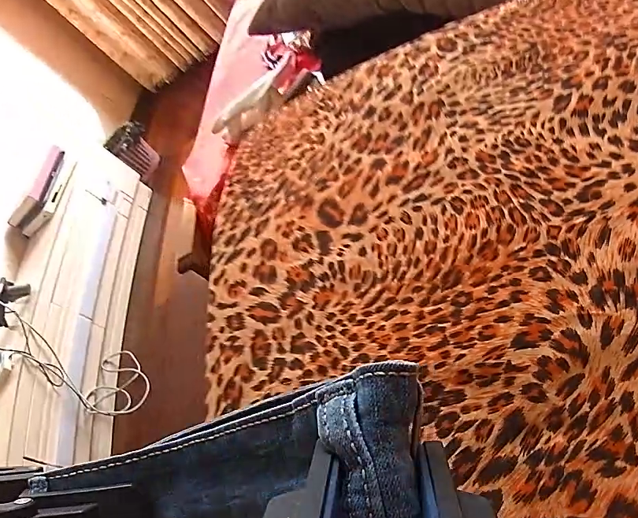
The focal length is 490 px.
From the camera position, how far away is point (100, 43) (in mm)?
2738

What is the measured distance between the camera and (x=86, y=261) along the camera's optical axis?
1.81 meters

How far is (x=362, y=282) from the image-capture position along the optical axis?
0.33m

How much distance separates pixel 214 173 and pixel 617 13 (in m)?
0.66

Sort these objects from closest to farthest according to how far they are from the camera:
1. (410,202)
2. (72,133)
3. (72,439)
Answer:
(410,202) < (72,439) < (72,133)

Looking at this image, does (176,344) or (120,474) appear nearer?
(120,474)

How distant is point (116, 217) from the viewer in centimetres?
203.9

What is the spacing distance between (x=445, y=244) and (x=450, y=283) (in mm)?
30

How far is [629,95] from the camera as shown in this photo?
28.4cm

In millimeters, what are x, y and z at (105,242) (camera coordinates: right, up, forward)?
(-921, 94, 1937)

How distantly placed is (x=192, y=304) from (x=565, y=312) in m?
1.65

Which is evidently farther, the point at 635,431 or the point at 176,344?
the point at 176,344

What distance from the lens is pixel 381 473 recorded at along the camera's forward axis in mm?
102

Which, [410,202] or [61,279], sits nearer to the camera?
[410,202]

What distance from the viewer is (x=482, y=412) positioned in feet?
0.76

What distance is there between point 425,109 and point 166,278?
67.53 inches

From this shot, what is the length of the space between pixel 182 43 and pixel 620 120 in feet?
10.02

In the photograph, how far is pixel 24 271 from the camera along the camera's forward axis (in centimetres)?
173.4

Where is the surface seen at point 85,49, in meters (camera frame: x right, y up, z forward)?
(-1.540, 1.402, 2.693)

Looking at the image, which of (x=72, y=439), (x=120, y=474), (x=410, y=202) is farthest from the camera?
(x=72, y=439)

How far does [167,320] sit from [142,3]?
203.4 cm

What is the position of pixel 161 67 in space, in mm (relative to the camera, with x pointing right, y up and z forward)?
(-1067, 1305, 2954)

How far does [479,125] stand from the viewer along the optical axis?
0.35 meters
